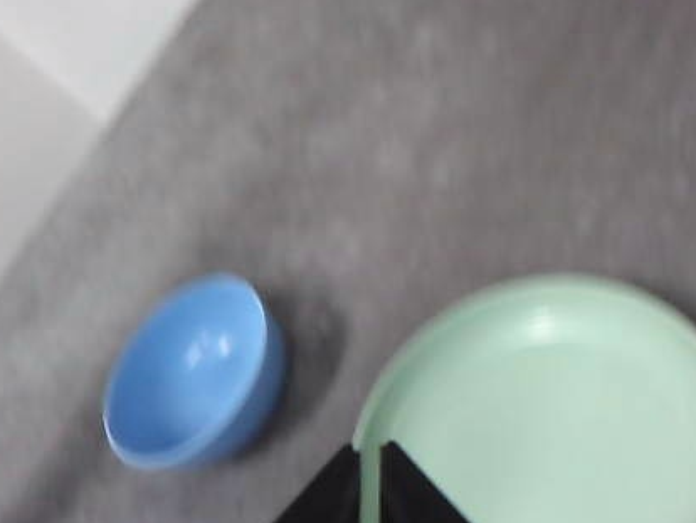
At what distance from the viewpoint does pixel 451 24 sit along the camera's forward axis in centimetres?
63.8

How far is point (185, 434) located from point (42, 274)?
1.159ft

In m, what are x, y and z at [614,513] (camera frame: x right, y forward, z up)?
(0.124, 0.346, -0.117)

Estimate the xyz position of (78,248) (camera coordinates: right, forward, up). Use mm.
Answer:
(-274, 782, 13)

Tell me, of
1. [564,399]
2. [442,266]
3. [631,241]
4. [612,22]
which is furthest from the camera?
[612,22]

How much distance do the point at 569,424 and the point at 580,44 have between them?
28.7 centimetres

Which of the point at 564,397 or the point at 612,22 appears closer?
the point at 564,397

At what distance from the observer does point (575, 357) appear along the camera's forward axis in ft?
1.318

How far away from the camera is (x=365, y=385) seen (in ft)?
1.551

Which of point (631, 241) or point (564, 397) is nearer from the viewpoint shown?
point (564, 397)

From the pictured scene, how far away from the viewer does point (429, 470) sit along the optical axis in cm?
40.5

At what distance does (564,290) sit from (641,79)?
0.560ft

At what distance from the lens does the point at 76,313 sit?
0.713 m

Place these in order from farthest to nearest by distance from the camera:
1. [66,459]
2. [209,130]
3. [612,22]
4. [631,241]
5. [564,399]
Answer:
[209,130], [66,459], [612,22], [631,241], [564,399]

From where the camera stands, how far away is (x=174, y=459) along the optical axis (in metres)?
0.453

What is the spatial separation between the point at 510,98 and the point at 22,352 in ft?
1.653

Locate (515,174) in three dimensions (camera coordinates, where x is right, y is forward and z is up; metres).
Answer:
(0.111, 0.503, 0.058)

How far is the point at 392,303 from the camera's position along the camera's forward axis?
1.638 ft

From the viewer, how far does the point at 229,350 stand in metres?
0.551

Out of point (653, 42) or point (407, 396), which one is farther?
point (653, 42)

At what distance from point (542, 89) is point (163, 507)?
15.27 inches

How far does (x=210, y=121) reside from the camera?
77.9 cm

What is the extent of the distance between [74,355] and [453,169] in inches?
14.80
